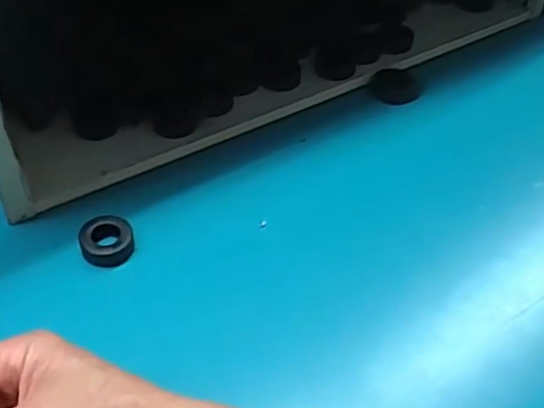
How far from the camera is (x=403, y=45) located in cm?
71.5

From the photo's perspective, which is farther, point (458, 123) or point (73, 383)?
point (458, 123)

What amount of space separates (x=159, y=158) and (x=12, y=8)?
0.18 m

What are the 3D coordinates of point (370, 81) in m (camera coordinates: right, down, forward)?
(0.100, -0.124, 0.675)

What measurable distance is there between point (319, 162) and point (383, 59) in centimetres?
17.3

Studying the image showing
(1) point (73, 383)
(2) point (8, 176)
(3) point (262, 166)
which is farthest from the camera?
(3) point (262, 166)

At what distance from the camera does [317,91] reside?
0.65 m

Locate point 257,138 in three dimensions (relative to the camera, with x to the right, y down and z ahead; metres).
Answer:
(-0.013, -0.060, 0.603)

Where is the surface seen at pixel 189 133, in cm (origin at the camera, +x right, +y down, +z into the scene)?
(-7.2, -6.2, 58.3)

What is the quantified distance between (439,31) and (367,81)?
16.7cm

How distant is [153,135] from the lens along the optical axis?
1.894 ft

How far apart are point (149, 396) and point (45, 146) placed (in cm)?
28.6

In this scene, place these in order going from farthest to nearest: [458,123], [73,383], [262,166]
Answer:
[458,123]
[262,166]
[73,383]

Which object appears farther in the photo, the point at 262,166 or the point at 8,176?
the point at 262,166

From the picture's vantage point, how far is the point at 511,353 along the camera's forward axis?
18.36 inches

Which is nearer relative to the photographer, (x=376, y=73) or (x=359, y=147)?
(x=359, y=147)

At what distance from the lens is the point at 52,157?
0.53 metres

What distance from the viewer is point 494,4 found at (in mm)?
810

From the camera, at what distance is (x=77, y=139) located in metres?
0.55

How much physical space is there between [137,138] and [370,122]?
0.23 m

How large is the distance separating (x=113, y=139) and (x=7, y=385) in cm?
28.2

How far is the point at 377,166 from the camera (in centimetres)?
59.3

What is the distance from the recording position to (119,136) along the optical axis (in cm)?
56.8
